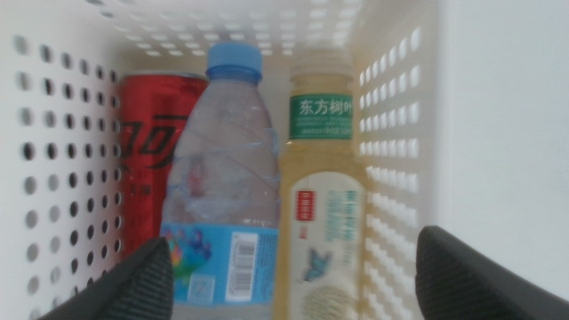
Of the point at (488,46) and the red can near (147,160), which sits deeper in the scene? The point at (488,46) is deeper.
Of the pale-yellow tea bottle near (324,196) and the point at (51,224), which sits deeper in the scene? The pale-yellow tea bottle near (324,196) is deeper.
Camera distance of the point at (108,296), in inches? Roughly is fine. About 3 inches.
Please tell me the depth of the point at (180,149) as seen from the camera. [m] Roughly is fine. 0.21 metres or so.
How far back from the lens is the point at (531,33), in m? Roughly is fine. 0.29 metres.
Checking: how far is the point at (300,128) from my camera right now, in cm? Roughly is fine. About 24 centimetres from the camera.
